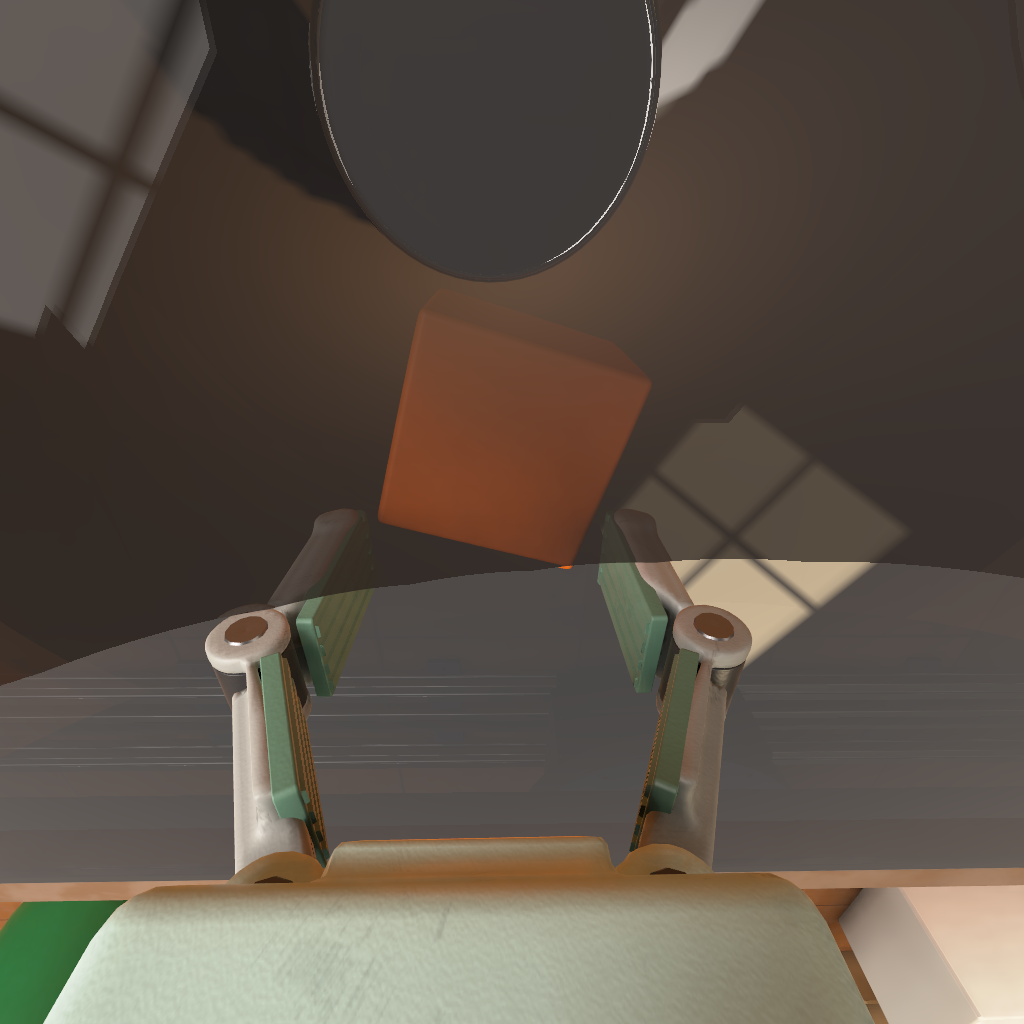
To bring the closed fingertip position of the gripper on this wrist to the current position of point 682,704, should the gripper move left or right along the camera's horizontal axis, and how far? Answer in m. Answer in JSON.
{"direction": "right", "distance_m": 0.036}

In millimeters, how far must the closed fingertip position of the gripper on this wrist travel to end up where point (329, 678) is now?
49

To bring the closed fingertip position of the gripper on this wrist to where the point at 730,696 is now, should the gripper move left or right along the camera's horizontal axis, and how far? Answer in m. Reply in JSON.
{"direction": "right", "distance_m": 0.052}

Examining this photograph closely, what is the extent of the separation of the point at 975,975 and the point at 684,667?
175.8 cm

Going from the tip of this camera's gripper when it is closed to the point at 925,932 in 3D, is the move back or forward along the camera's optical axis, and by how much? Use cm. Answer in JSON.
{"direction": "forward", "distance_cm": 102.5}

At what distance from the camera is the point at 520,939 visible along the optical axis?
0.143 feet

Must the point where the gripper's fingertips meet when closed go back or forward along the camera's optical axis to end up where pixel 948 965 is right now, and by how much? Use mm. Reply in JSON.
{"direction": "forward", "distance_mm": 968}

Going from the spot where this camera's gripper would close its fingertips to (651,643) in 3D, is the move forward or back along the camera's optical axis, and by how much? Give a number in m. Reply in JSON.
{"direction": "back", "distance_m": 0.031}

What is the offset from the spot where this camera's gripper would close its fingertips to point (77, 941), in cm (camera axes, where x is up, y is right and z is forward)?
(-102.1, -104.1, 101.9)

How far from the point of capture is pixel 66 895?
13.77 inches

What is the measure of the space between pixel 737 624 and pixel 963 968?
174.0cm

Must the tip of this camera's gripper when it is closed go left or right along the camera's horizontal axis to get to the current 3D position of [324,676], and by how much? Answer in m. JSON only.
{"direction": "left", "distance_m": 0.035}

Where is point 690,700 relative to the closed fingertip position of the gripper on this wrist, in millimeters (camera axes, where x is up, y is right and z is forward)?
(-17, 38, -52)

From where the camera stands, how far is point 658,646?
4.13 inches

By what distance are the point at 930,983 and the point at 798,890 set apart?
1829mm

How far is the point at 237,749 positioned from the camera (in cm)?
8.2

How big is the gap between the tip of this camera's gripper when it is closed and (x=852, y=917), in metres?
1.99

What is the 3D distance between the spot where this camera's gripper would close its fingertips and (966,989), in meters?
1.74

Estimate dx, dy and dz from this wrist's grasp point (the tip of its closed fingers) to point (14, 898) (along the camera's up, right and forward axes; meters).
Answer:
(-0.268, -0.358, 0.215)

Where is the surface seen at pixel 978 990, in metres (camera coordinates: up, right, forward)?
(-1.066, 1.039, 1.065)
